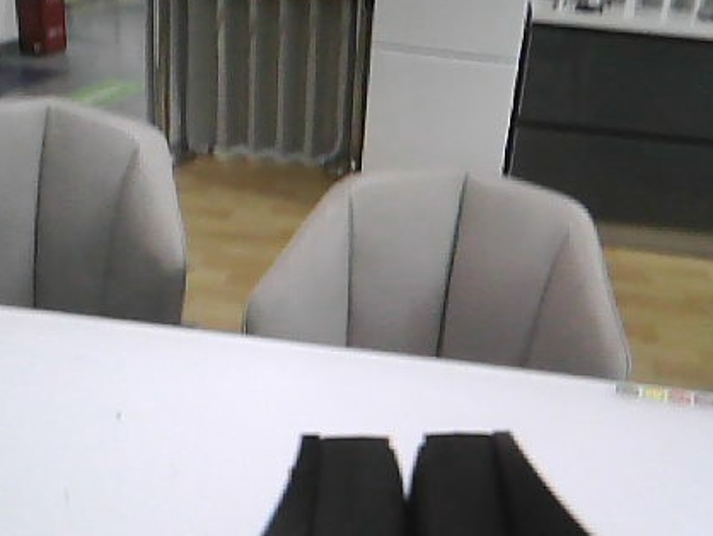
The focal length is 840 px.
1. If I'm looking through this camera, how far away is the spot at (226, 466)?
75.2 centimeters, roughly.
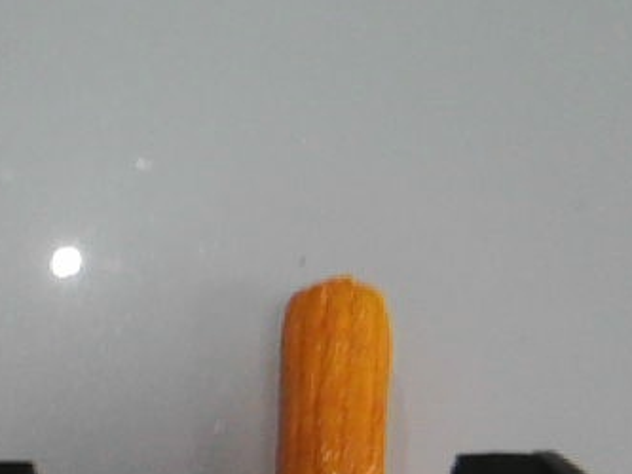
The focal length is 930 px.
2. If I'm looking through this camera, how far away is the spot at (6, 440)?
36.8 centimeters, roughly.
